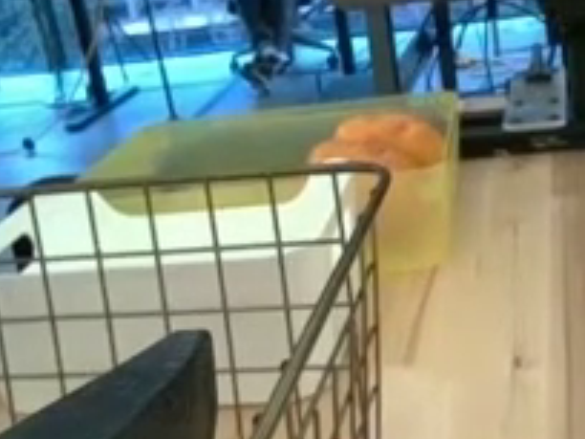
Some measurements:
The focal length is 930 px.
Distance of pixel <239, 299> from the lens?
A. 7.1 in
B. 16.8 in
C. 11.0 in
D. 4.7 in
B
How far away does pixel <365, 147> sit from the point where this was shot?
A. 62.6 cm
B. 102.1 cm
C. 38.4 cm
A
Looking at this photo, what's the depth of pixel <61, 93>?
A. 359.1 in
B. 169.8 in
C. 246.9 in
B
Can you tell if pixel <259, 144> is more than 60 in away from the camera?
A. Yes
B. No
B
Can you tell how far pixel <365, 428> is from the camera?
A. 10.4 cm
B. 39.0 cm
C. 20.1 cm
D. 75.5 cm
B
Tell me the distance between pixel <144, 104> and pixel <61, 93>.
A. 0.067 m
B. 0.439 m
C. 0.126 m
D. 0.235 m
B
